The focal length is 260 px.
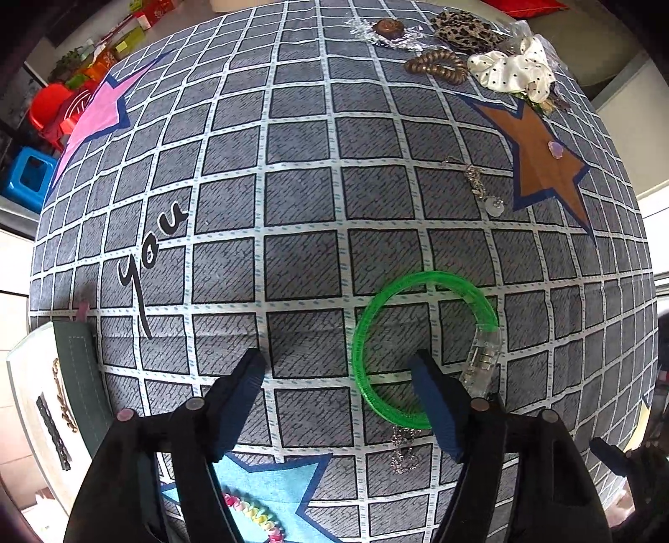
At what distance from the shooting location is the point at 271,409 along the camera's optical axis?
4.63 inches

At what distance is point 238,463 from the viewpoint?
0.113 metres

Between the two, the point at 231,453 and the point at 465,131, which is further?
the point at 465,131

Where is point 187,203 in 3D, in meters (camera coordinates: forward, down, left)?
(0.132, -0.050, 0.091)

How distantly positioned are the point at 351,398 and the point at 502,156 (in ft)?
0.610

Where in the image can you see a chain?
[51, 426]

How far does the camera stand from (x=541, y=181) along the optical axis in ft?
0.452

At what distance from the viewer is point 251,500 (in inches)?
4.29

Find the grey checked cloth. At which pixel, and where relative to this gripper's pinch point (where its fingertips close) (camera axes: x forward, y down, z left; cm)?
(301, 196), offset (0.2, -8.2, 1.9)

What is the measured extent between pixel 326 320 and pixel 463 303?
72mm

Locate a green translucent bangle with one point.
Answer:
(379, 326)

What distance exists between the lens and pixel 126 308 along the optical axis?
12.3cm

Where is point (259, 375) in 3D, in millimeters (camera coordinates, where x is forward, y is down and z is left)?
(110, 41, 36)

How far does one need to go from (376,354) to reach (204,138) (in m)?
0.175

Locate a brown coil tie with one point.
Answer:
[437,65]

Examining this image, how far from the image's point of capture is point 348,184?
5.24 inches

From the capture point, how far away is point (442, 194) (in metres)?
0.133

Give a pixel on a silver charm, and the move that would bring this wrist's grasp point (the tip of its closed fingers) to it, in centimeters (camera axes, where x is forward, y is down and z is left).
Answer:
(478,186), offset (0.4, -9.6, -8.8)

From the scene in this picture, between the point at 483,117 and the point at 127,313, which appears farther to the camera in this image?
the point at 483,117

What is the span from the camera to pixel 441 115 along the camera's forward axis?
0.142m

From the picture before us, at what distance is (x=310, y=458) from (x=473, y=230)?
155mm

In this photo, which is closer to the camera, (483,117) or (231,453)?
(231,453)
